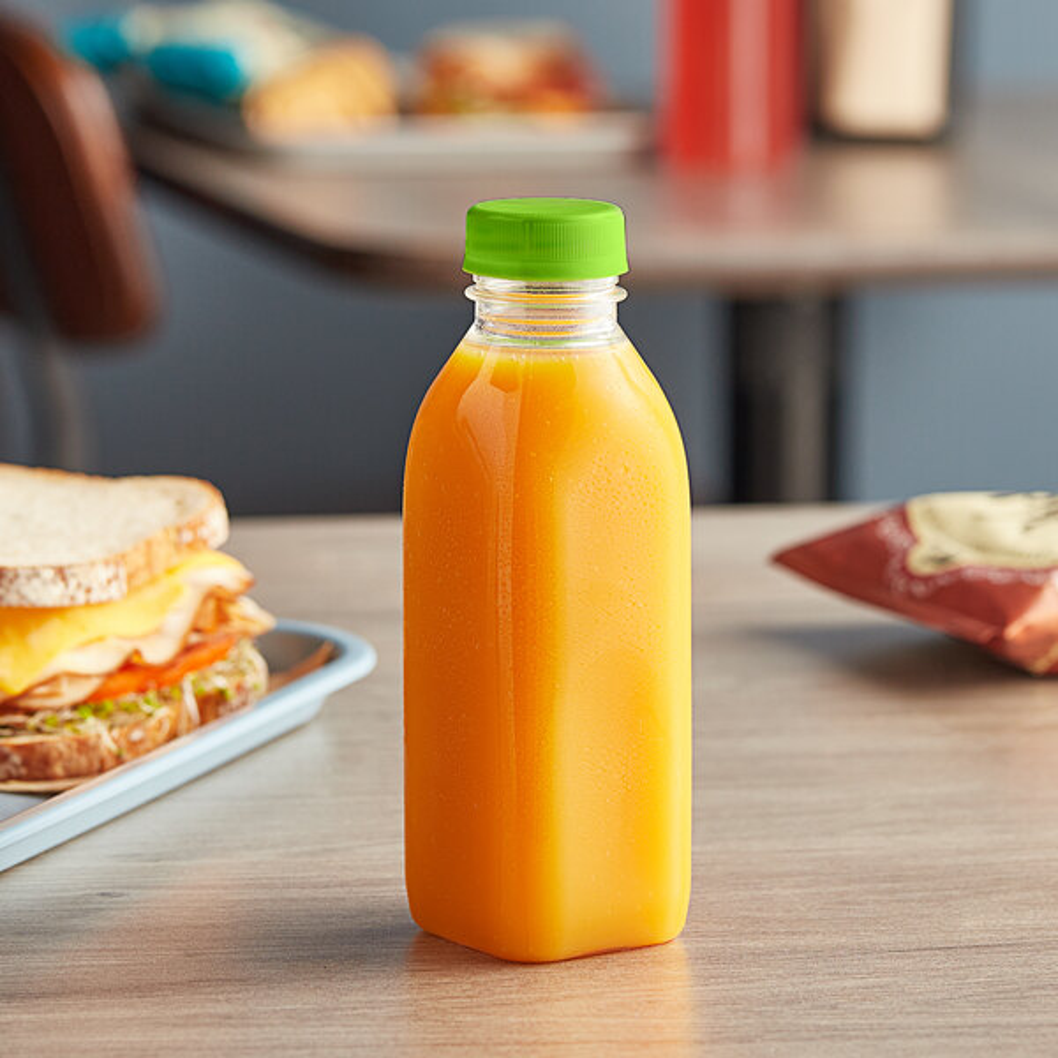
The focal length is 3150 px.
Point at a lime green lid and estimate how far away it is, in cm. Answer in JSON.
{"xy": [545, 238], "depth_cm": 73.5}
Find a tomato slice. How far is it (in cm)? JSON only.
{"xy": [163, 672], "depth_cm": 90.6}
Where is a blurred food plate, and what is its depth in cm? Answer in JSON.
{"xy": [413, 138], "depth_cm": 202.8}
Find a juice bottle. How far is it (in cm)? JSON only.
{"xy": [547, 607], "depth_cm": 75.1}
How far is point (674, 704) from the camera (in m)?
0.77
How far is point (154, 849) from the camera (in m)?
0.85
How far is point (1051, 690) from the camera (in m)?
0.99
